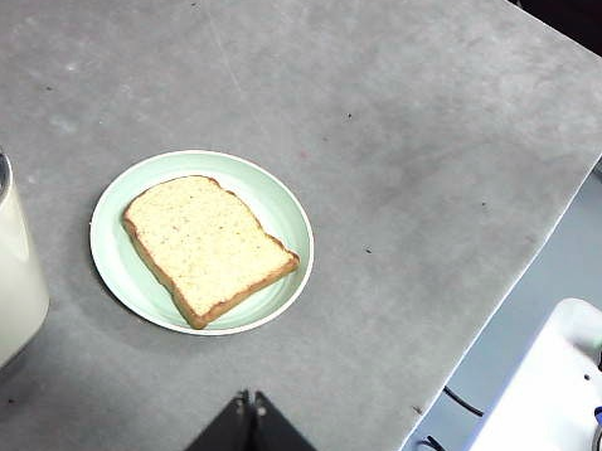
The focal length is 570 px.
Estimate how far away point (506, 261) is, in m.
0.584
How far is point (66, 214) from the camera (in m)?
0.533
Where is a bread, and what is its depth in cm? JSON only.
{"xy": [197, 234], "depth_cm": 52.5}
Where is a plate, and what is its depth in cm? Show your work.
Location: (124, 272)
Endpoints: (91, 242), (312, 242)
Apparent size = 312 − 91 = 221 px
Physical size ≈ 20.3 cm
Distance = focal length × physical size / apparent size = 570 × 20.3 / 221 = 52.4 cm
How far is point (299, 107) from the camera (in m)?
0.647
